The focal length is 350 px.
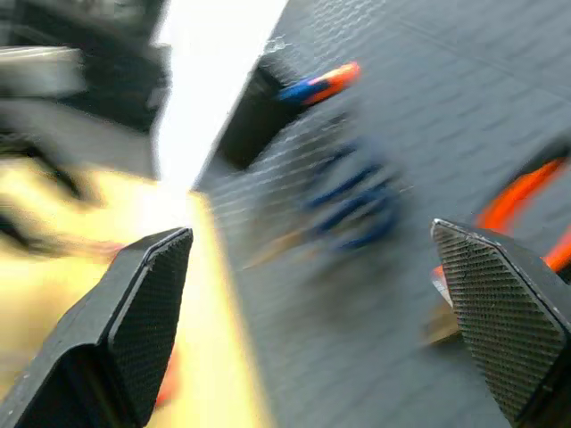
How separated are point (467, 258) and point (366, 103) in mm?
307

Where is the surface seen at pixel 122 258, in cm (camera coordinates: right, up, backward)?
(-3.4, -1.0, -7.5)

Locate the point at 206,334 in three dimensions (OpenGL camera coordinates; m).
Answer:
(-0.092, -0.150, -0.431)

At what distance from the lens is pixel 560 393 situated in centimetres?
6.3

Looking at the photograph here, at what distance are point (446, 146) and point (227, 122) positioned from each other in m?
0.23

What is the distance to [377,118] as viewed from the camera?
0.35m

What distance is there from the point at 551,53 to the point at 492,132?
0.06 m

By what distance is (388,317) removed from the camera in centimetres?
28.6

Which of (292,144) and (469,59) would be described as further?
(292,144)

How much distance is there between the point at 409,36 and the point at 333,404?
35.4cm

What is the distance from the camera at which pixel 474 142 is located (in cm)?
26.1

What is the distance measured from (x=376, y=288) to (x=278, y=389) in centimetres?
17.3

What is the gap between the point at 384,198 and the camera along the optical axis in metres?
0.31

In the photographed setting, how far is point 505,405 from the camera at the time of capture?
0.245 ft

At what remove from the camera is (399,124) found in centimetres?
32.2

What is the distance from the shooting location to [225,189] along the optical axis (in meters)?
0.61

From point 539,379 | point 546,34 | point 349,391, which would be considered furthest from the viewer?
point 349,391

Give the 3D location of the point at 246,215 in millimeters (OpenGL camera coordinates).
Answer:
(-51, -3, -523)

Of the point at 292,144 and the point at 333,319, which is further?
the point at 292,144

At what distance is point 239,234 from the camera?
52.9 cm

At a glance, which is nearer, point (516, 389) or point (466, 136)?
point (516, 389)

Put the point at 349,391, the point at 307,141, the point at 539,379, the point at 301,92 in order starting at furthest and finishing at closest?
the point at 307,141, the point at 301,92, the point at 349,391, the point at 539,379
